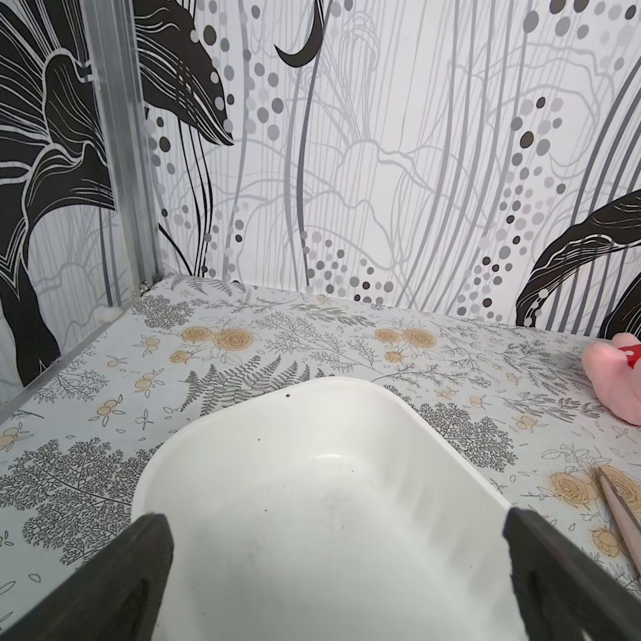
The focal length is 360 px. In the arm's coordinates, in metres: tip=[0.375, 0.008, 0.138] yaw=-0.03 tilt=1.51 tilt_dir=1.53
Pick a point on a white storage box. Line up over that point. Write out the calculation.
White storage box: pixel (337, 522)
Going straight down, the gripper lands: below the image
Offset right in the image ≈ 0.022 m
Offset up in the image ≈ 0.083 m
Image right, in the arm's axes = (cos(yaw), sin(yaw)) = (cos(-0.03), sin(-0.03)) = (1.000, -0.030)
Image up, in the arm's axes = (-sin(yaw), cos(yaw)) = (0.030, 1.000)
Move = offset right * image right + offset up * image up = 0.022 * (1.000, -0.030) + 0.083 * (0.030, 1.000) = (0.024, 0.082) m
Goal = tip + move = (0.375, 0.008) + (0.024, 0.082) = (0.399, 0.090) m
Length of the move = sqrt(0.024^2 + 0.082^2) = 0.085 m
Lined up before the move (within 0.02 m)? 0.085 >= 0.02, so no
